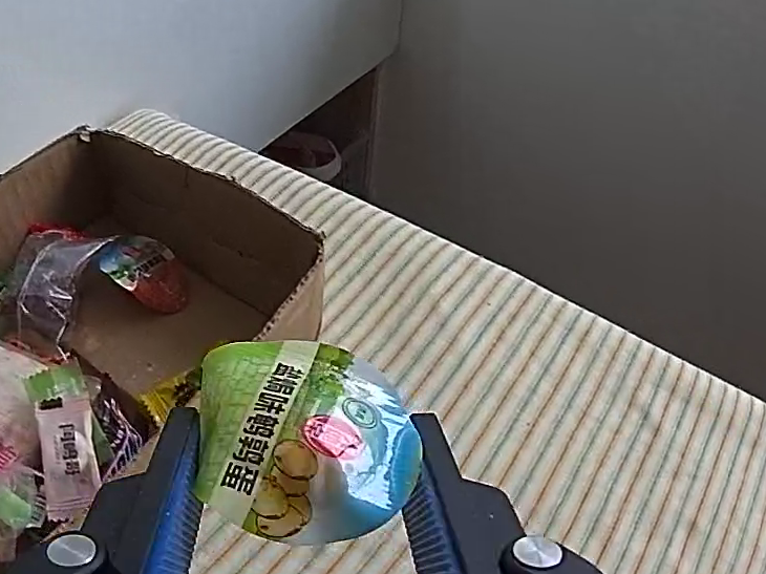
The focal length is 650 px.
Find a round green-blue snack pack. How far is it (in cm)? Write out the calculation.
Pixel: (305, 437)
Opposite edges: (201, 438), (420, 447)
Size in the image = √((420 − 201)² + (447 − 438)²) = 219 px
Real size ≈ 3.9 cm
Depth = focal length × real size / size in the image = 650 × 3.9 / 219 = 11.6 cm
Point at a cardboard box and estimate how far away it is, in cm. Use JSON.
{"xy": [253, 261], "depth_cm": 31.5}
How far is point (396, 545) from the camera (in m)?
0.244
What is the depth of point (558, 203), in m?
0.760
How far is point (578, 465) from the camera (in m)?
0.266
